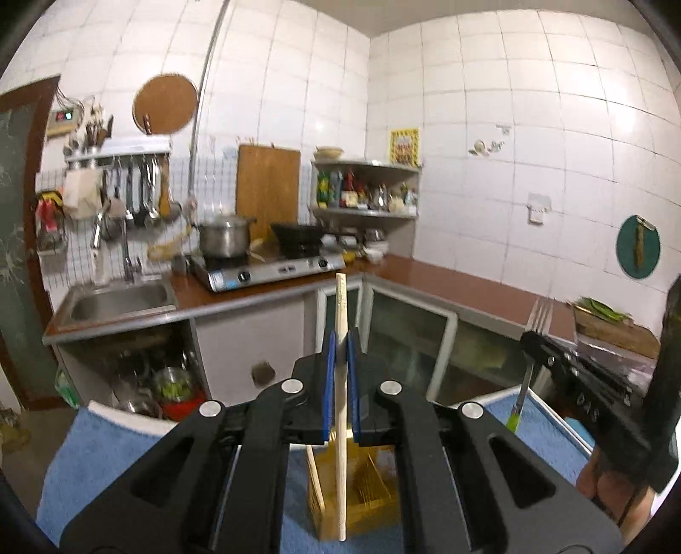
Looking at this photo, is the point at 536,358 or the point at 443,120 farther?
the point at 443,120

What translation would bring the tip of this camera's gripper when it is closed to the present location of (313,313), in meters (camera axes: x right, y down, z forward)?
(-0.127, 0.166, 1.115)

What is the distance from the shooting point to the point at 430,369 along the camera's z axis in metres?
1.189

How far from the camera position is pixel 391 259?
5.837 ft

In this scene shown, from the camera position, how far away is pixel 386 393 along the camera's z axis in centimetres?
7.5

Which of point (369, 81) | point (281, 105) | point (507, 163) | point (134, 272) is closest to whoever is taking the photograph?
point (134, 272)

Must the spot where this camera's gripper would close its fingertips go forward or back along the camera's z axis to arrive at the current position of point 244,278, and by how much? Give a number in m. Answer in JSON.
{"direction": "forward", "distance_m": 0.870}

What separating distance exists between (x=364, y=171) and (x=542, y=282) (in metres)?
1.339

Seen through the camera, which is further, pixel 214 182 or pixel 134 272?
pixel 214 182

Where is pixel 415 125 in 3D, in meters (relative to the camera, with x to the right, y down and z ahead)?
(0.537, -1.046, 1.619)

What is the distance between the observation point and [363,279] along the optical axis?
1404mm

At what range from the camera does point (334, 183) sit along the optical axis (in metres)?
1.689

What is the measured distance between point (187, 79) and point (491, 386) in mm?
2152

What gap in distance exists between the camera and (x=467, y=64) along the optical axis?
3.953ft

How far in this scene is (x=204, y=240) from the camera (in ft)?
3.339

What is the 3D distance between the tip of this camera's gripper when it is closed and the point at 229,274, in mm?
932

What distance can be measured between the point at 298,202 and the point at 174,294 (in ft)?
3.385

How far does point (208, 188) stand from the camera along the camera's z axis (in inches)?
49.08

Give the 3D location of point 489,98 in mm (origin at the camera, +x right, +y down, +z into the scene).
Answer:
(934, -1085, 1189)

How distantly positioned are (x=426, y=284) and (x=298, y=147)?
1164mm

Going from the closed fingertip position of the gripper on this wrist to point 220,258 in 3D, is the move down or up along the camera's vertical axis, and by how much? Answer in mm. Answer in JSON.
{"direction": "up", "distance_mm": 96}

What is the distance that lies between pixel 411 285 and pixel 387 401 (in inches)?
47.96

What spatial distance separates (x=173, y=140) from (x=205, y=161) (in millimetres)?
224

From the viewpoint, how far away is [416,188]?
170.8 centimetres

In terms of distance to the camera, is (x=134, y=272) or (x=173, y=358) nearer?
(x=134, y=272)

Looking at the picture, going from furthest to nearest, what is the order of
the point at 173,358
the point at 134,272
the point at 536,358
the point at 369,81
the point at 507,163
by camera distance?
the point at 369,81, the point at 507,163, the point at 173,358, the point at 134,272, the point at 536,358

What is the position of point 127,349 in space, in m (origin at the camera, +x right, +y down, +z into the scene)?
(-0.791, 0.288, 0.704)
